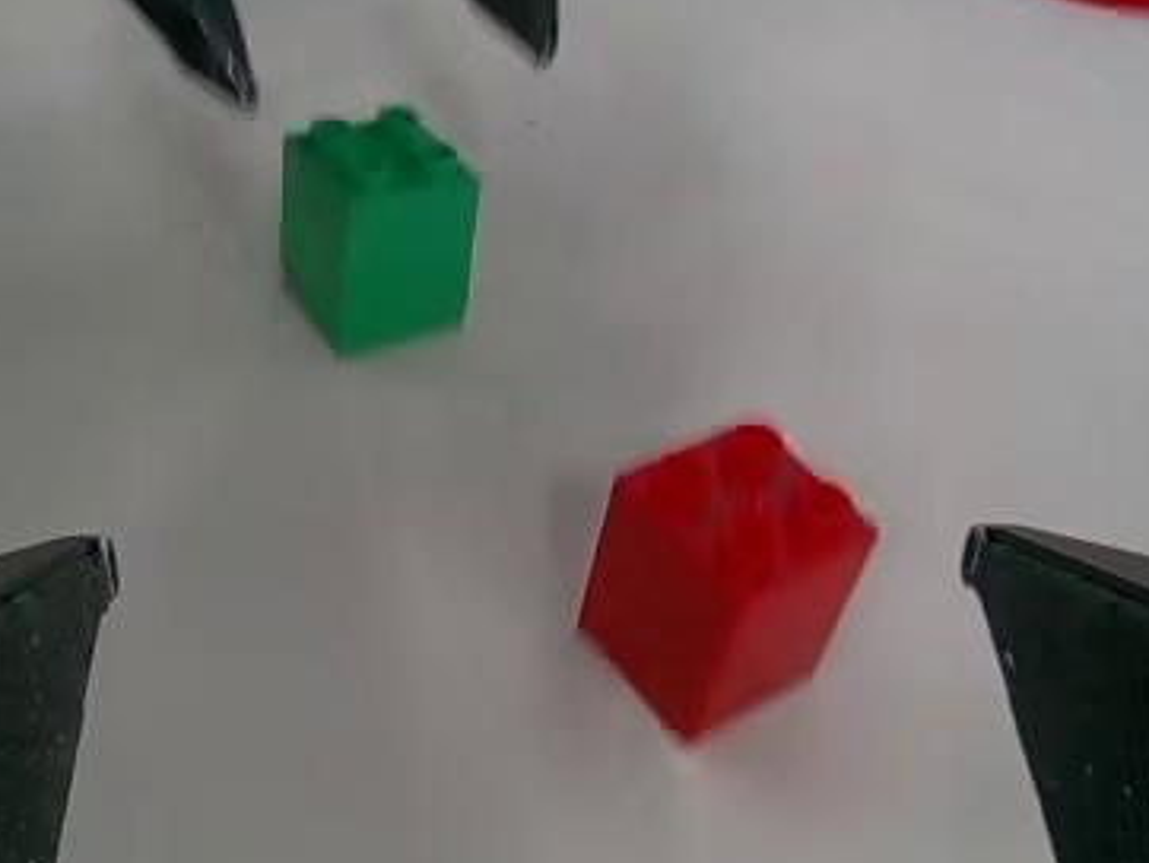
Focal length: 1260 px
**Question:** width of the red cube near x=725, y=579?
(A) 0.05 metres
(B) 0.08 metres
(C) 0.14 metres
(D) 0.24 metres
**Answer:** A

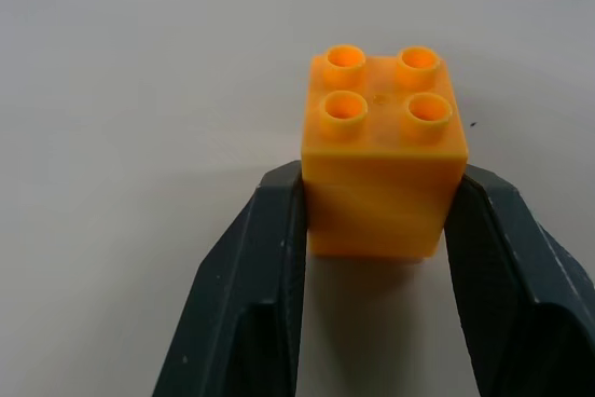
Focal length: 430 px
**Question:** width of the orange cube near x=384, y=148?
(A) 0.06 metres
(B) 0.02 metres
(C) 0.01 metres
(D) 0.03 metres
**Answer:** D

